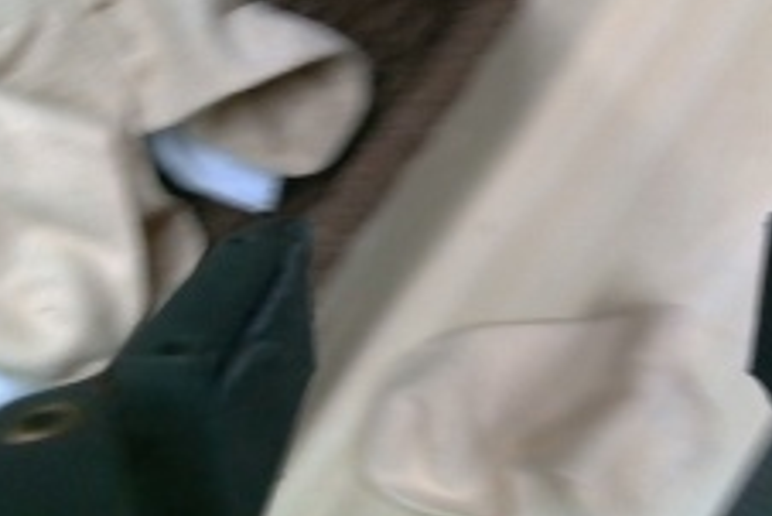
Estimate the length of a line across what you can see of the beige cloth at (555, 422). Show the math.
Actual size ~ 14.1 cm
Opposite edges: (370, 422), (708, 422)
Size in pixels = 708 - 370 = 338 px
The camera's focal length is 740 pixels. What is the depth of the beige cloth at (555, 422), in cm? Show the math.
Depth = focal length * actual size / size in pixels = 740 * 14.1 / 338 = 30.9 cm
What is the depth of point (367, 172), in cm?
18.7
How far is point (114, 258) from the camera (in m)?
0.245
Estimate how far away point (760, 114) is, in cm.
32.8
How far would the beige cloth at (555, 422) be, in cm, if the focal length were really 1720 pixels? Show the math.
Depth = focal length * actual size / size in pixels = 1720 * 14.1 / 338 = 71.8 cm
